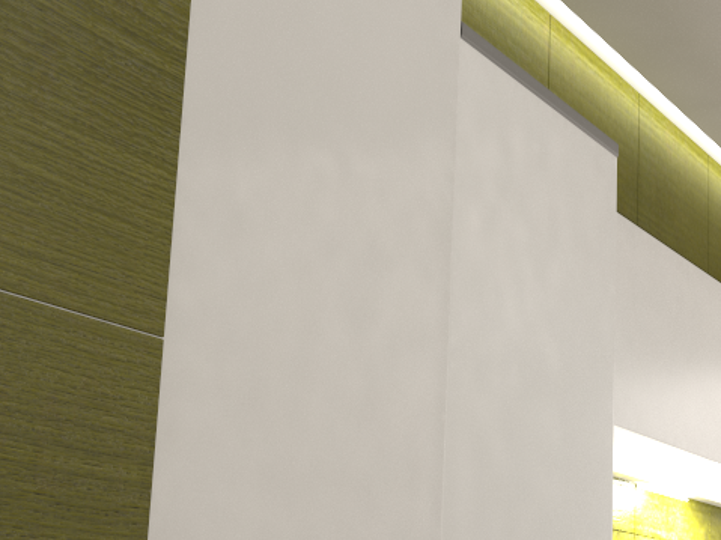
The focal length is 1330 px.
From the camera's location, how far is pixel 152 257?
137 centimetres

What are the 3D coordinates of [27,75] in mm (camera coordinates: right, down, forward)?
(-300, -174, 1270)

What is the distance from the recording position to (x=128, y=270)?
1.34 meters

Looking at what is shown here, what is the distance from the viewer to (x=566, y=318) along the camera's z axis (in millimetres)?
2119

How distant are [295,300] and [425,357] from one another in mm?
274

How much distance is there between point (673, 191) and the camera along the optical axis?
3793mm

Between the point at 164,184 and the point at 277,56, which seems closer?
the point at 164,184

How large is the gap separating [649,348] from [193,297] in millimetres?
1507

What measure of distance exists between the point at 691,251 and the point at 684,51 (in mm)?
756

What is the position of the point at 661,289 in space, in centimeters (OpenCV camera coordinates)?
(64, 4, 279)

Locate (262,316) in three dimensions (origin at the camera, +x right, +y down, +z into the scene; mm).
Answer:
(-108, 53, 1502)

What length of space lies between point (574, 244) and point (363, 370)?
0.65 metres

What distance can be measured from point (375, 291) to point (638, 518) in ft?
6.28

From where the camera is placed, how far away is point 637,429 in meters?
2.61

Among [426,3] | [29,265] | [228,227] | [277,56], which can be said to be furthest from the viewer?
[426,3]

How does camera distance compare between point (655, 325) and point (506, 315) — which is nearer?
point (506, 315)

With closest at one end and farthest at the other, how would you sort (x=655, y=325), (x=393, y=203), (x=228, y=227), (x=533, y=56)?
(x=228, y=227), (x=393, y=203), (x=655, y=325), (x=533, y=56)

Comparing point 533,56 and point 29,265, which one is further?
point 533,56

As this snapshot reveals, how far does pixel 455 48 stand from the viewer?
1920 millimetres

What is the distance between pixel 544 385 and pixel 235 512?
29.0 inches

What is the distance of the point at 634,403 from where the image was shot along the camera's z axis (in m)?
2.61

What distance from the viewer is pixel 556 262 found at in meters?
2.11

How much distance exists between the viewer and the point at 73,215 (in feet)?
4.24
